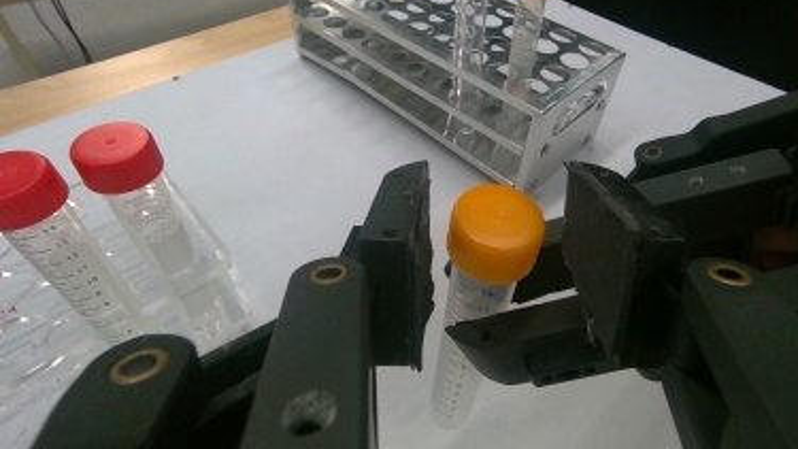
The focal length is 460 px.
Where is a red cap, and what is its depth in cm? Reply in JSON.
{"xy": [113, 152], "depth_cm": 12.9}
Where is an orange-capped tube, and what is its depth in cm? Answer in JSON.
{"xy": [496, 230], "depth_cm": 9.5}
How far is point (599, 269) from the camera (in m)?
0.08
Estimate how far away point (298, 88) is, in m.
0.38
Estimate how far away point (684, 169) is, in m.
0.13
